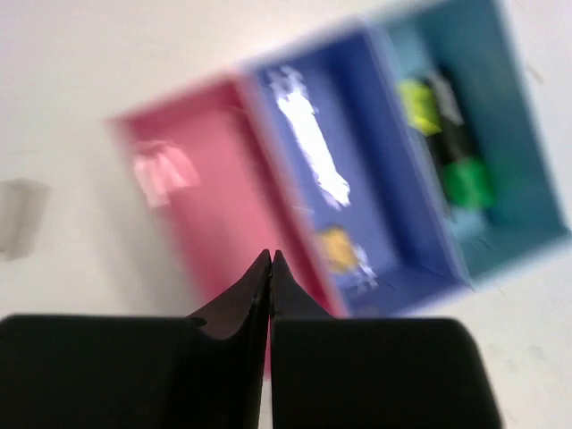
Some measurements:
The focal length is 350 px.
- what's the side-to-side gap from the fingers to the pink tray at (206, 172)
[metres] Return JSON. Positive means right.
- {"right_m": -0.054}
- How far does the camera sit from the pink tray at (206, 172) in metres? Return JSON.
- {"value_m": 0.259}
